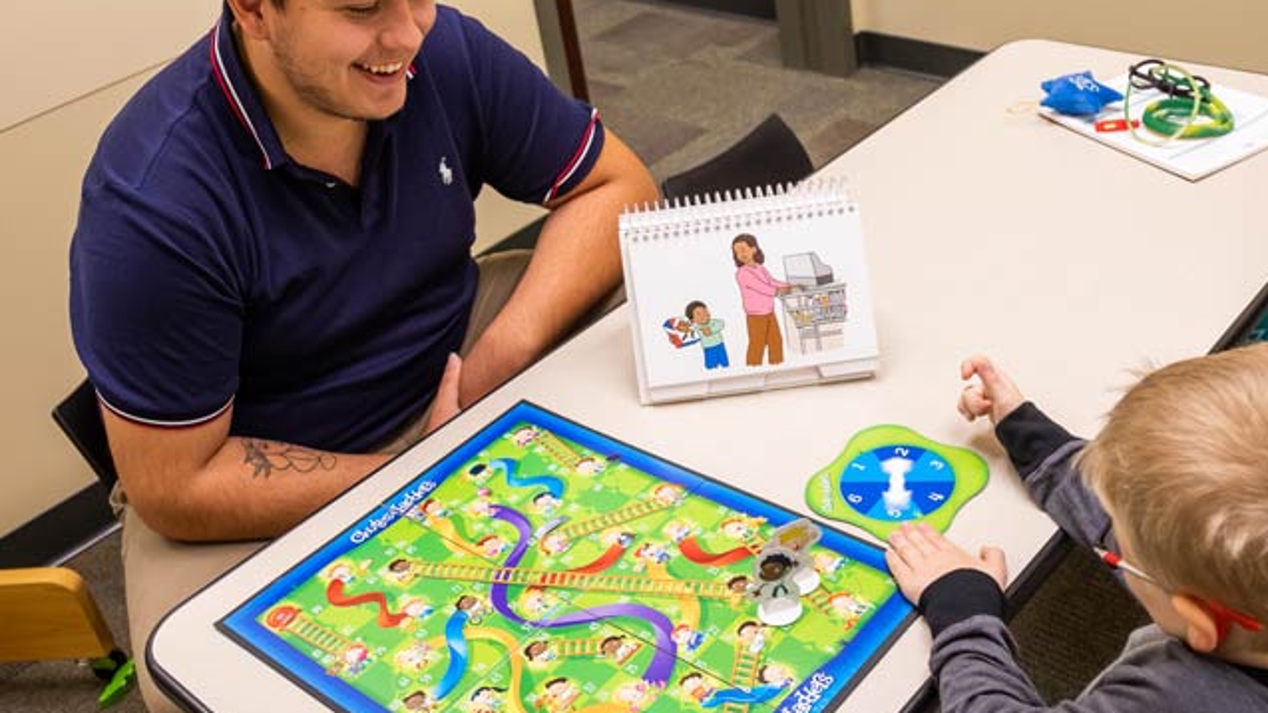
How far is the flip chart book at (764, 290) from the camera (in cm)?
131.1
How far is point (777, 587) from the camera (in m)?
1.063
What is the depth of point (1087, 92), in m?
1.739
